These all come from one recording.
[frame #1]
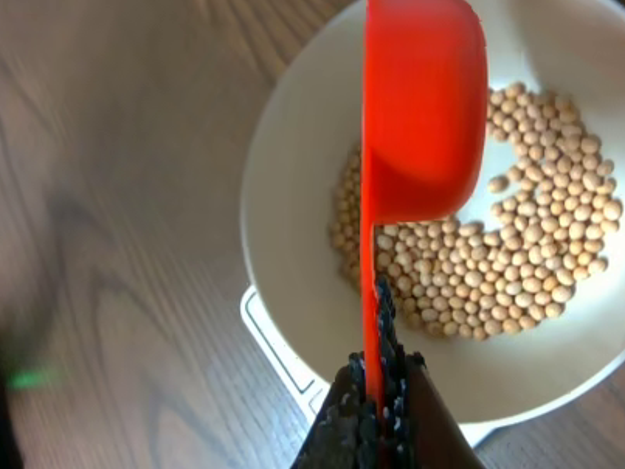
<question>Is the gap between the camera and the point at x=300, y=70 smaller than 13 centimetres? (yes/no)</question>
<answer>no</answer>
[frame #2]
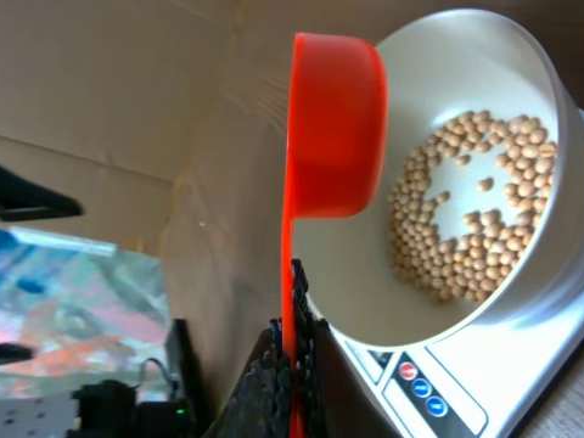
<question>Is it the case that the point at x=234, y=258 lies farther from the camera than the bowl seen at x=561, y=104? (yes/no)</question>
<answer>yes</answer>
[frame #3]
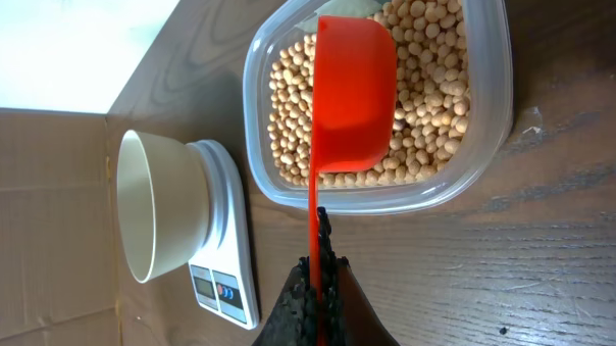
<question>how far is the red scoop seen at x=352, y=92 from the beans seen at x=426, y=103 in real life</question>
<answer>6.8 centimetres</answer>
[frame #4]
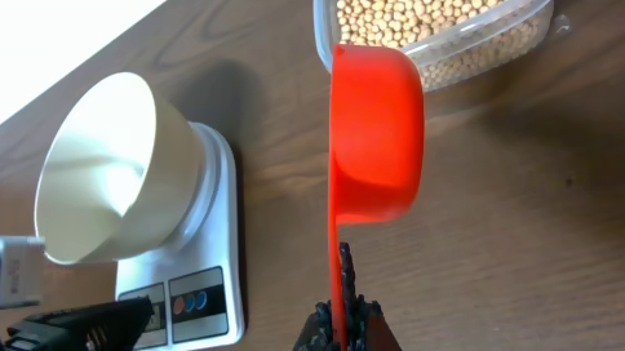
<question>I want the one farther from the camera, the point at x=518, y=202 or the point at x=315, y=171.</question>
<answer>the point at x=315, y=171</answer>
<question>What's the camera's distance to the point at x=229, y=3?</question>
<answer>50.5 centimetres</answer>
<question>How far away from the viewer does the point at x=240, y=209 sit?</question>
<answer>38.7 centimetres</answer>
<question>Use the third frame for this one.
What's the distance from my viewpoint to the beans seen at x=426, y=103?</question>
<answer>16.2 centimetres</answer>
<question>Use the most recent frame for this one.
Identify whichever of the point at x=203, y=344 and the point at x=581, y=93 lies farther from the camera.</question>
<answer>the point at x=203, y=344</answer>
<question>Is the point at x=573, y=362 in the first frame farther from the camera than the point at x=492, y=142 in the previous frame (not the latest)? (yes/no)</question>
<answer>yes</answer>
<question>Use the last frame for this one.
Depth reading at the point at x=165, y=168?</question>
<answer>32.4 centimetres</answer>
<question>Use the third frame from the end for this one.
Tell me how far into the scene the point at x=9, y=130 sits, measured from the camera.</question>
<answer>79.3 centimetres</answer>
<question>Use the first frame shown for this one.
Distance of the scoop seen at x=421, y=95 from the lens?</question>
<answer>10.9 centimetres</answer>
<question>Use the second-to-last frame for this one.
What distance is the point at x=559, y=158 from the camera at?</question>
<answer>15.2 centimetres</answer>
